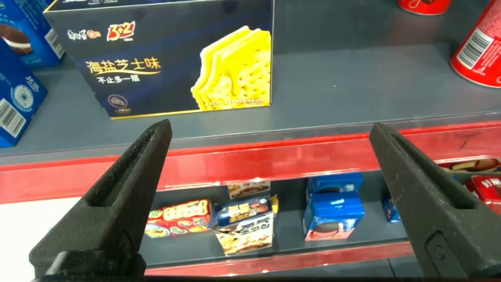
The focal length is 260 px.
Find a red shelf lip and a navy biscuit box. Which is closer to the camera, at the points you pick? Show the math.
Red shelf lip: at (236, 266), depth ≈ 55.0 cm
Navy biscuit box: at (171, 56), depth ≈ 20.3 cm
Depths: 20.3 < 55.0
Closer to the camera: navy biscuit box
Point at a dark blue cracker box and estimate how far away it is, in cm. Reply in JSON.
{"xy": [334, 212], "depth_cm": 47.6}
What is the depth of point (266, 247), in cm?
55.5
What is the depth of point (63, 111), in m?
0.256
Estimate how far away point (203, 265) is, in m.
0.534
